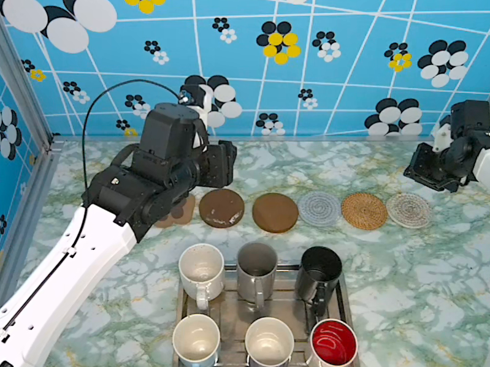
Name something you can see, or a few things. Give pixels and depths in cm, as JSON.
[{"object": "black mug", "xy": [320, 269], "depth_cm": 93.7}, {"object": "white speckled mug", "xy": [201, 266], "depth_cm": 96.0}, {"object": "grey metallic mug", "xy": [257, 261], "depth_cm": 89.2}, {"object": "paw print wooden coaster", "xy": [181, 211], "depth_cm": 107.1}, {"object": "grey silicone round coaster", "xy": [319, 208], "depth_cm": 107.9}, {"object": "woven rattan coaster", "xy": [364, 211], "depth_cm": 107.1}]
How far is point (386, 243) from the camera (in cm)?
103.1
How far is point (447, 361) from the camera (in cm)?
85.8
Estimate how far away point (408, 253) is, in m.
1.009
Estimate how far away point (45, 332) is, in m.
0.436
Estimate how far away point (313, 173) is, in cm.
115.7
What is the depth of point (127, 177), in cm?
52.2
